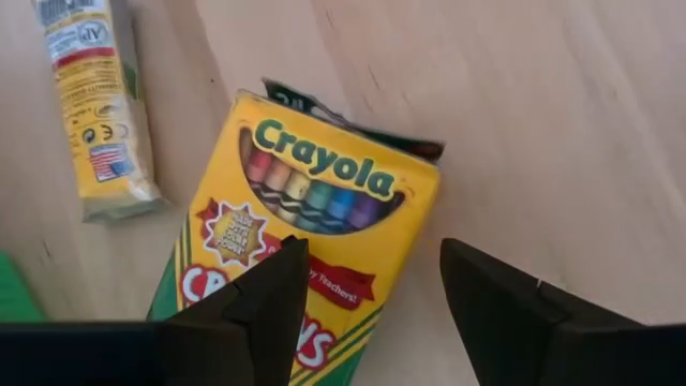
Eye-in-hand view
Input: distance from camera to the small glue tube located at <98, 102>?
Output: 131 mm
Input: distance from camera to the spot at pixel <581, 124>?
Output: 117 mm
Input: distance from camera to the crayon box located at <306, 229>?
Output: 104 mm
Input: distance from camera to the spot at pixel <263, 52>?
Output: 139 mm
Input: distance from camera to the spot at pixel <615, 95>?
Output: 116 mm
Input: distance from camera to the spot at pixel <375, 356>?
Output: 127 mm
